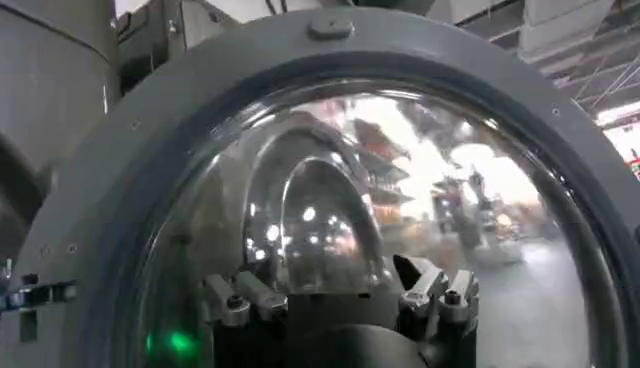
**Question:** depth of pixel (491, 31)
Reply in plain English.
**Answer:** About 6.393 m from the camera.

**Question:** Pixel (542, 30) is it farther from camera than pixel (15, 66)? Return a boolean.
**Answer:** True

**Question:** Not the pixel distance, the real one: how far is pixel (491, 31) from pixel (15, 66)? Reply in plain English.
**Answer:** Close to 7.675 m.

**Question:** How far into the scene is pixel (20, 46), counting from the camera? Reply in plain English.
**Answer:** The depth is 0.297 m.

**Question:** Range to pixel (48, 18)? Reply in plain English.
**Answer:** 0.320 m from the camera.

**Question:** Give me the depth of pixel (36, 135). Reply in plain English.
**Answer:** Depth: 0.291 m.

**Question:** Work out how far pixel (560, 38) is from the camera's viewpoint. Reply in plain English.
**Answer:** Depth: 6.465 m.

